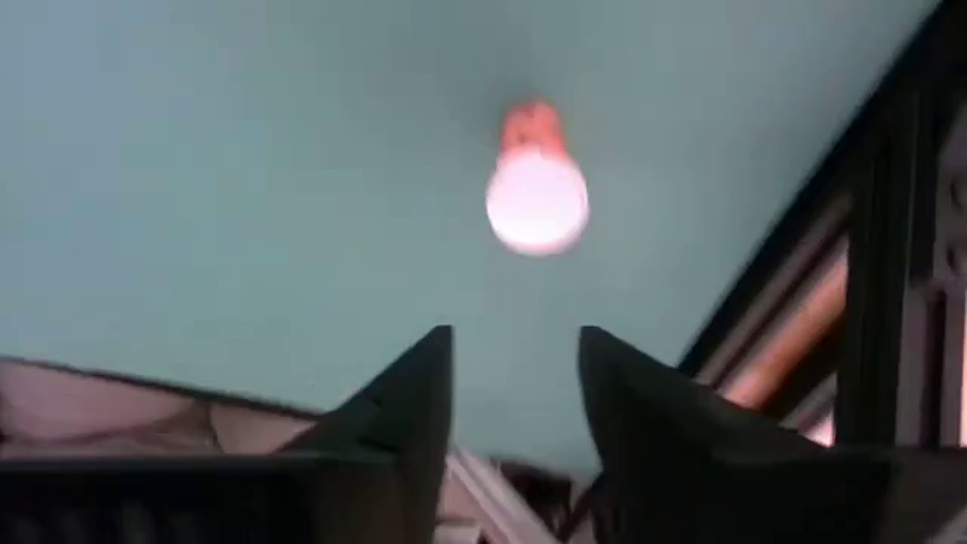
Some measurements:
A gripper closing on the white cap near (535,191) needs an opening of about 2.5 cm.
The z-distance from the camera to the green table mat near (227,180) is 19.0 cm.
